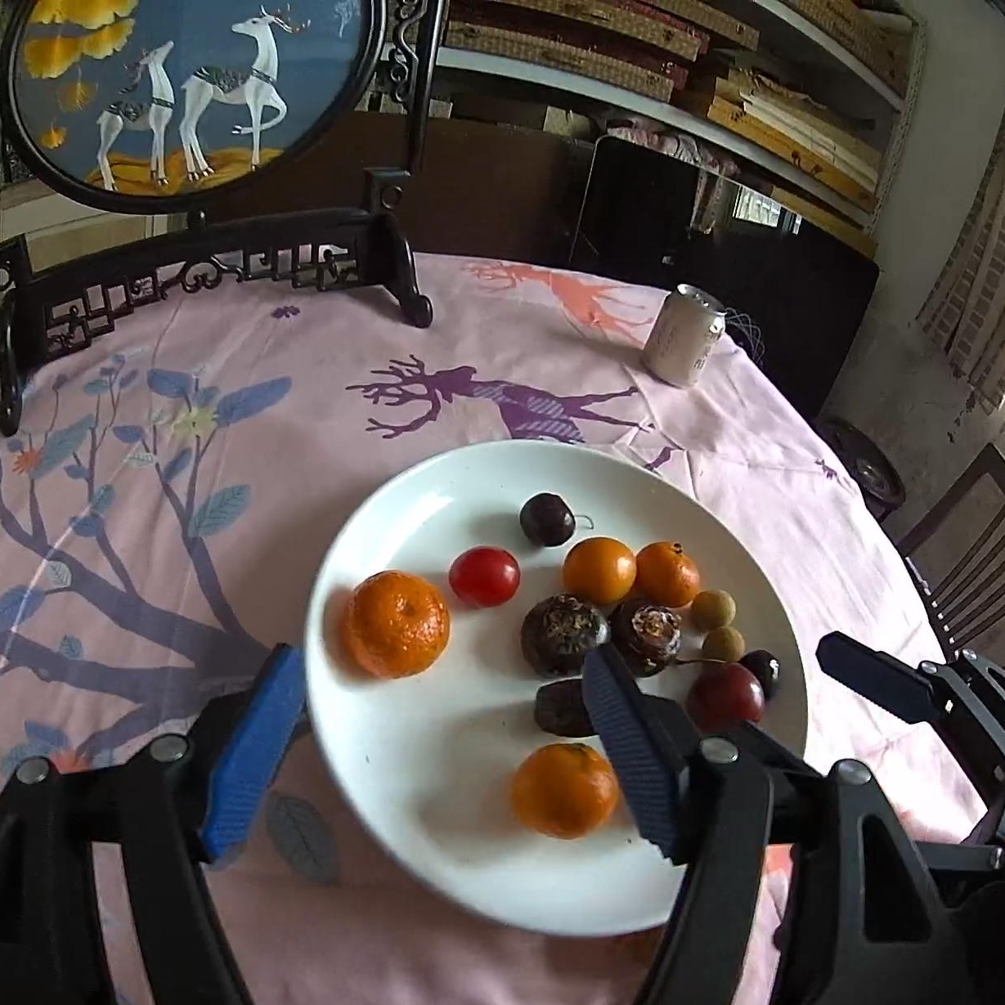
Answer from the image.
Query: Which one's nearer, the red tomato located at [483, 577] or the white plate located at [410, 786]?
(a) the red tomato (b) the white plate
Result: b
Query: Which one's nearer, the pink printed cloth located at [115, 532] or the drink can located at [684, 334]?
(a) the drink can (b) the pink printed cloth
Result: b
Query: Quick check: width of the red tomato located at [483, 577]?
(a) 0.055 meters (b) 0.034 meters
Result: b
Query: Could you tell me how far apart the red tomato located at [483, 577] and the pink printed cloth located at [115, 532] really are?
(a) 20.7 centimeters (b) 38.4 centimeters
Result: a
